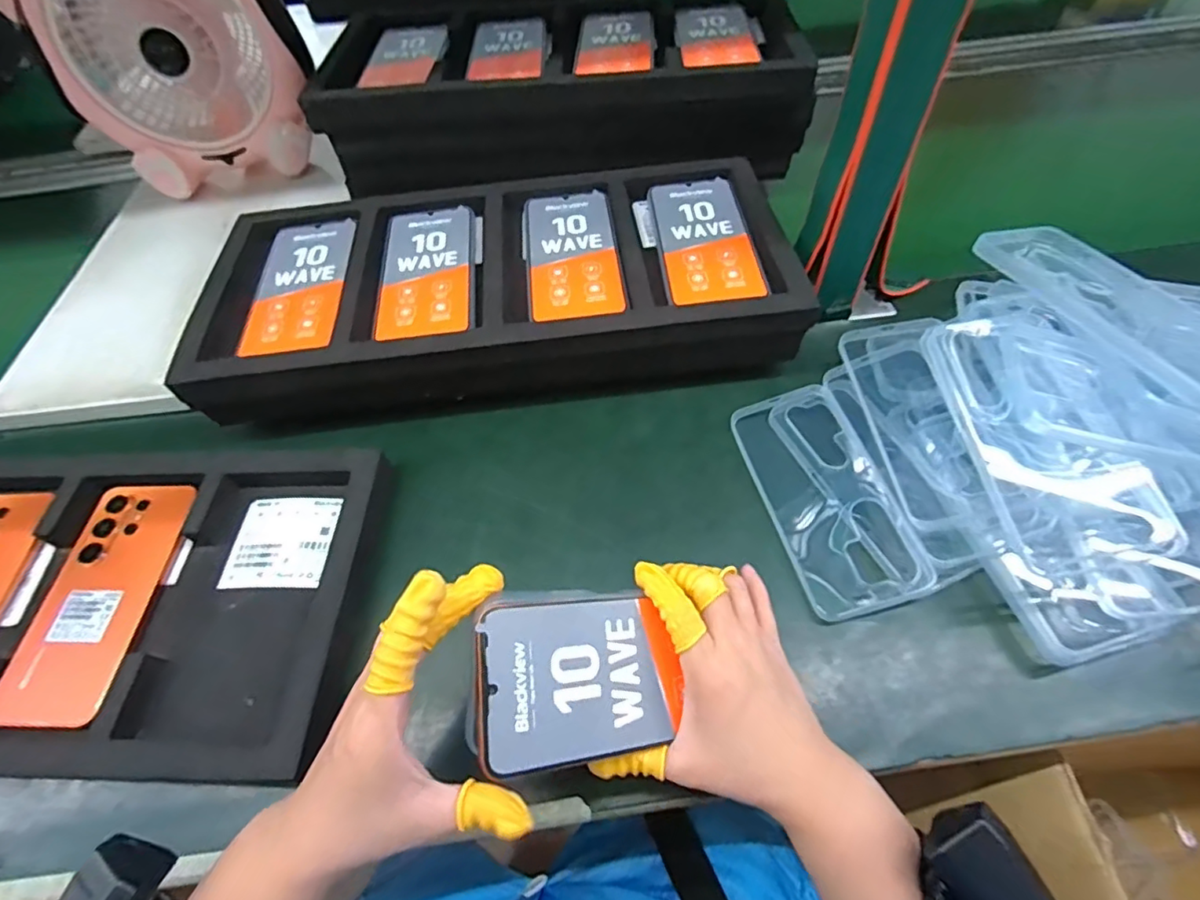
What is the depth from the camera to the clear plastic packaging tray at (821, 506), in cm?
41.9
